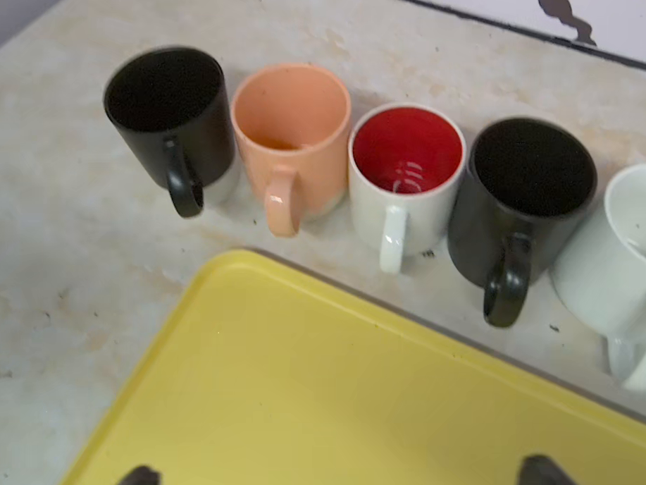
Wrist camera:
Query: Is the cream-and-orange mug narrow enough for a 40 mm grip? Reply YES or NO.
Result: NO.
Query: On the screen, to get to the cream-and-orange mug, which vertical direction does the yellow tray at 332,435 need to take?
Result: up
